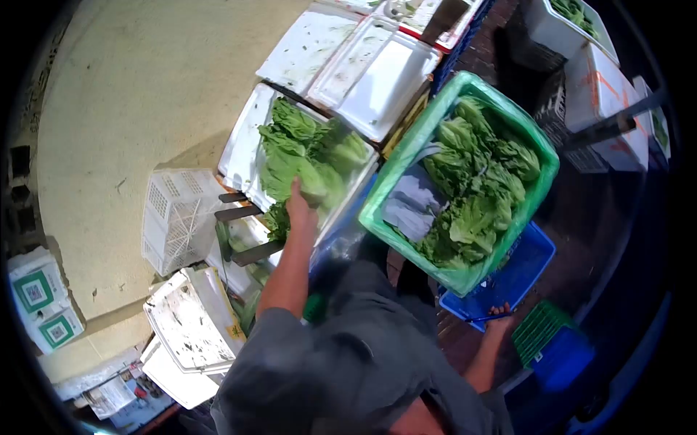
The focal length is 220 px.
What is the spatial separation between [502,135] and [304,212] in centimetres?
67.0

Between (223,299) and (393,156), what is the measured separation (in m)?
0.802

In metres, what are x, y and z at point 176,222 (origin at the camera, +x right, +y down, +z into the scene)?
(-0.654, 0.052, 0.688)

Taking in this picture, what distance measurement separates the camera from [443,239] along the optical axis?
2.083 feet

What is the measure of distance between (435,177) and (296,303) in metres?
0.513

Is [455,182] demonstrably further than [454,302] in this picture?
No

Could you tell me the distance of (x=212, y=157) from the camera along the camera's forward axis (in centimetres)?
87.3

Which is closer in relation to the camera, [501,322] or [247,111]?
[501,322]

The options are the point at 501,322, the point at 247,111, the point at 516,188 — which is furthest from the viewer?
the point at 247,111

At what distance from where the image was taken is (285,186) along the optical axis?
0.571 meters

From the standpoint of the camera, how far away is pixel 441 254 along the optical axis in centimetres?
64.0

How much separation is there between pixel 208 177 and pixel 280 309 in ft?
2.735

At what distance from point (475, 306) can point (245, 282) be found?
52.95 inches

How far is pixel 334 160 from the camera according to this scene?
28.40 inches

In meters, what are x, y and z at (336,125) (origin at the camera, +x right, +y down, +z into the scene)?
(-0.025, -0.283, 0.710)

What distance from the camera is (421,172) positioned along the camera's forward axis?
26.38 inches

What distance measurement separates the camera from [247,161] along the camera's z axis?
0.840m

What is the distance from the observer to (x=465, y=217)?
58.5 cm

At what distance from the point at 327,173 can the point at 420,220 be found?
34.0 cm

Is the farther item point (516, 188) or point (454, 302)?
point (454, 302)

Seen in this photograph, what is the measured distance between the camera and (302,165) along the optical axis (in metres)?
0.553

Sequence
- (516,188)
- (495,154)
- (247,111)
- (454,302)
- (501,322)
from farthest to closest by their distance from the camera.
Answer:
(454,302), (247,111), (495,154), (516,188), (501,322)

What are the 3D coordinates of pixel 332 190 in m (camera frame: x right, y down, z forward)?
(-0.037, -0.063, 0.725)
